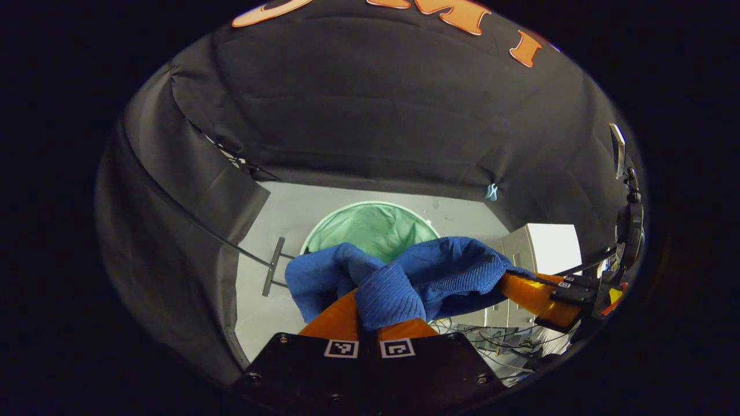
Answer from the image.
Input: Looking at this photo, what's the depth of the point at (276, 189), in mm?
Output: 930 millimeters
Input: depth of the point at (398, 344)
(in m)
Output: 0.066 meters
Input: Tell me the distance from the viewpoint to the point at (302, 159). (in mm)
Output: 765 millimeters
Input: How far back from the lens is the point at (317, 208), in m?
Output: 0.908 meters
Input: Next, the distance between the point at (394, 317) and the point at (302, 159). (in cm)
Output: 81.5 centimeters
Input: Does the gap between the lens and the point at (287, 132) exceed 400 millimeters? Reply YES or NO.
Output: YES
